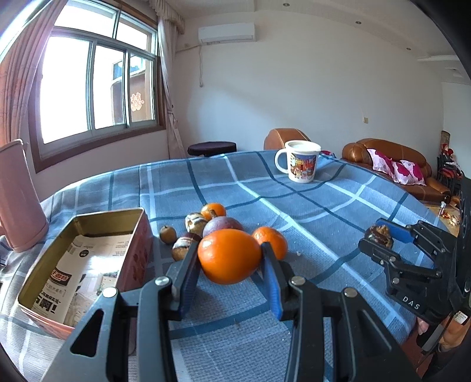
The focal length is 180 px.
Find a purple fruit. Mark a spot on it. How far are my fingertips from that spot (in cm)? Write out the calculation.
Where the fingertips would meet: pixel (229, 248), depth ≈ 13.1 cm
Purple fruit: pixel (218, 223), depth ≈ 20.8 cm
Ahead = object depth - fingertip depth = 20.8 - 13.1 = 7.7 cm
Right of the fingertips ≈ -1.4 cm
Down from the fingertips ≈ -0.9 cm
Straight-line distance = √(ahead² + right² + down²) = √(7.7² + (-1.4)² + (-0.9)²) = 7.9 cm
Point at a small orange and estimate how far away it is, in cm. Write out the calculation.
Location: (229, 255)
Edge pixels: (202, 270), (256, 240)
Apparent size = √((256 - 202)² + (270 - 240)²) = 62 px
Actual size ≈ 3.4 cm
Distance from the camera = focal length · actual size / apparent size = 180 · 3.4 / 62 = 9.9 cm
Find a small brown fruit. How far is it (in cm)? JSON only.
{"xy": [167, 234], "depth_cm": 23.7}
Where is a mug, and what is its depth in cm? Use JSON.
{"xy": [301, 153], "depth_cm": 40.1}
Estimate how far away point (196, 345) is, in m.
0.112
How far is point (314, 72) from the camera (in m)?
1.820
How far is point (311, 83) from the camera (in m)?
1.910
